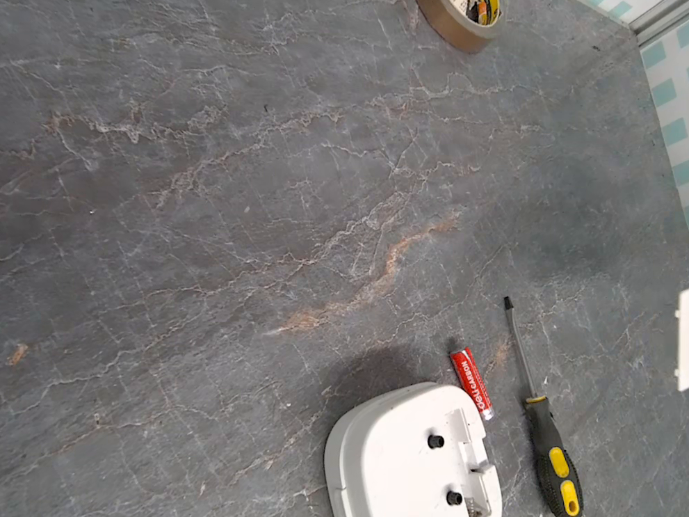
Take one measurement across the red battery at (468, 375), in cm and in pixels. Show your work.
Actual span ≈ 5.0 cm
Opposite edges: (458, 351), (488, 420)
Span in the image = √((488 − 458)² + (420 − 351)²) = 75 px
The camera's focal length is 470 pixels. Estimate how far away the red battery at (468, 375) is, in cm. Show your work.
Depth = focal length × actual span / span in the image = 470 × 5.0 / 75 = 31.3 cm
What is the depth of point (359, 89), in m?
0.326
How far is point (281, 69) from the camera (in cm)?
29.2
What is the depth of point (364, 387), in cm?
27.6
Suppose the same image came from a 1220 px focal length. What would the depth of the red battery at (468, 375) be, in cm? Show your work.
Depth = focal length × actual span / span in the image = 1220 × 5.0 / 75 = 81.3 cm
